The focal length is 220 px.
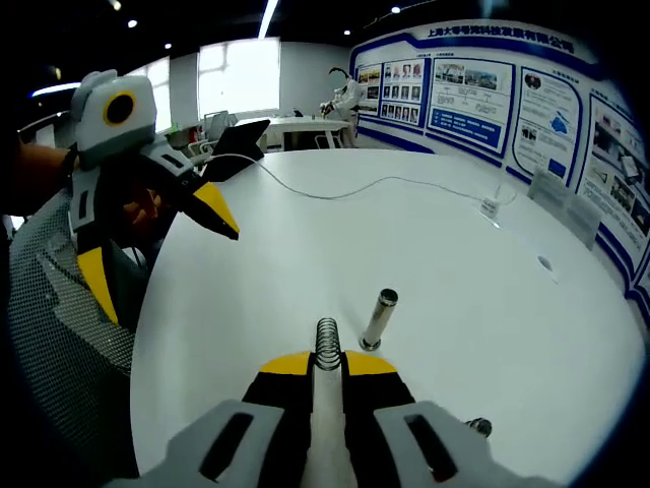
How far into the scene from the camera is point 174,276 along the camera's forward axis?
19.4 centimetres

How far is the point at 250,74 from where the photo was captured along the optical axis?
2.86 m

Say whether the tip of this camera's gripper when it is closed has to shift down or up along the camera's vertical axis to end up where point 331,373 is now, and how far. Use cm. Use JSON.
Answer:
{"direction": "down", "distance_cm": 2.6}

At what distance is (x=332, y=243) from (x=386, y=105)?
12.125 feet

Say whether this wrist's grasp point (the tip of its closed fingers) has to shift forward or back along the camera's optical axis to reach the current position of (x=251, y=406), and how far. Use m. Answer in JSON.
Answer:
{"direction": "back", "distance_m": 0.073}

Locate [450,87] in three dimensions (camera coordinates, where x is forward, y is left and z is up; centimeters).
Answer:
(165.6, -142.7, 192.3)

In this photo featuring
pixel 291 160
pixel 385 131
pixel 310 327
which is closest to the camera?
pixel 310 327

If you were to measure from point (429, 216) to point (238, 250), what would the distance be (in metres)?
0.30

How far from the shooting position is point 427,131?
2.32 metres

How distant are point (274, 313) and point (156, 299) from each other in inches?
5.27

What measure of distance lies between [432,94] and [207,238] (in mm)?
3015

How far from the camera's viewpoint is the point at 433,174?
550 millimetres

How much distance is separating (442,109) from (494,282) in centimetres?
273.7

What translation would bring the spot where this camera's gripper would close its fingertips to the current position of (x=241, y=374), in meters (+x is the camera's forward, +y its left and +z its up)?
(0.001, 0.067, -0.027)

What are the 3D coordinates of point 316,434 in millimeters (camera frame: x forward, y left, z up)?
(98, 8, -115)

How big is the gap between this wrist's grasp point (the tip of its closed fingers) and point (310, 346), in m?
0.03

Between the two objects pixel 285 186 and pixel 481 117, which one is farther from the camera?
pixel 481 117

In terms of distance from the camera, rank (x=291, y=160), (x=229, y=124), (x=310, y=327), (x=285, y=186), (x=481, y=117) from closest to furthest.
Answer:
(x=310, y=327)
(x=285, y=186)
(x=291, y=160)
(x=481, y=117)
(x=229, y=124)

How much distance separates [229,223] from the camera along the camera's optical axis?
0.447ft

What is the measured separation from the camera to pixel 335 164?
52.9 centimetres

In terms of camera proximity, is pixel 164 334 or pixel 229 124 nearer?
pixel 164 334

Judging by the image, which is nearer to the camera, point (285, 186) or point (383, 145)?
point (285, 186)

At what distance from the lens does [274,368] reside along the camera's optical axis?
80 mm

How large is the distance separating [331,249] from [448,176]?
0.54 m

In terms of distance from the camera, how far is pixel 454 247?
26.2 cm

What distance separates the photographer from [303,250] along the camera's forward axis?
0.24m

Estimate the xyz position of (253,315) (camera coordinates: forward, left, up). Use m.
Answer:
(0.169, 0.064, -0.055)
